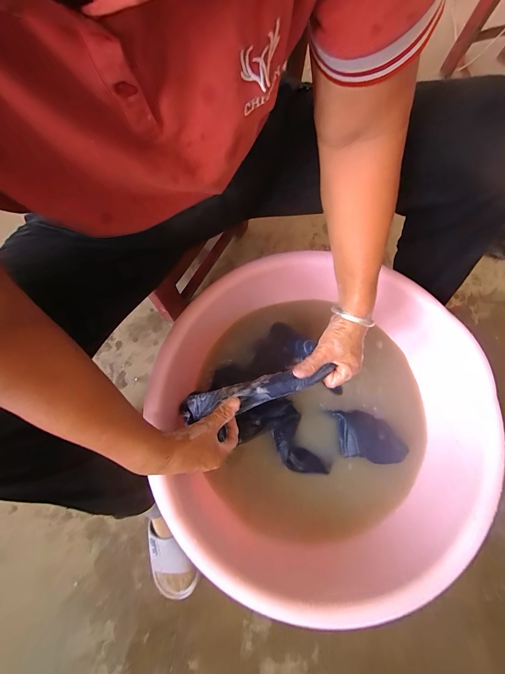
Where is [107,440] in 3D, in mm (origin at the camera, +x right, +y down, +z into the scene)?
(-149, 107, 278)

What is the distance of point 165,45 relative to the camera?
0.156 m

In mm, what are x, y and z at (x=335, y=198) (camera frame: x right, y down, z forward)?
(97, -161, 314)

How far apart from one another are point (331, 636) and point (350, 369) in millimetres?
563

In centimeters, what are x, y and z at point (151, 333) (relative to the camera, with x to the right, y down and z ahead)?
(-26.1, -0.8, 69.5)

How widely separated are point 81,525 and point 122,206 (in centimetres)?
64.4

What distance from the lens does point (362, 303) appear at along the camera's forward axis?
36.2 centimetres

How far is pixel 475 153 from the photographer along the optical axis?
312 millimetres

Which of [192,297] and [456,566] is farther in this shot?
[192,297]

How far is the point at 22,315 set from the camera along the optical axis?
0.808 feet

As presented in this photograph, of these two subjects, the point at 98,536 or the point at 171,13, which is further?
the point at 98,536

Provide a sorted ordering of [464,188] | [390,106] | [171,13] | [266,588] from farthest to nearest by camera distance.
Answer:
1. [266,588]
2. [464,188]
3. [390,106]
4. [171,13]

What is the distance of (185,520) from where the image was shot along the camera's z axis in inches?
15.17

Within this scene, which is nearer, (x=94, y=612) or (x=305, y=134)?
(x=305, y=134)

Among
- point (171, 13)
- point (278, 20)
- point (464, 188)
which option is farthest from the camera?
point (464, 188)

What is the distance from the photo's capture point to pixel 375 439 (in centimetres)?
52.2

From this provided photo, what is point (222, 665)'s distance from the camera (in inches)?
19.92

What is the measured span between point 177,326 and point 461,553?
1.830 feet

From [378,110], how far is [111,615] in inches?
34.57

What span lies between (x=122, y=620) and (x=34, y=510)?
27.8cm

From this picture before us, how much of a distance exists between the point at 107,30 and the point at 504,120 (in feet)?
1.275

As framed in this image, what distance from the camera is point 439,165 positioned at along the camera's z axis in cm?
34.9

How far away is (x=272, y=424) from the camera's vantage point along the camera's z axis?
0.541 meters
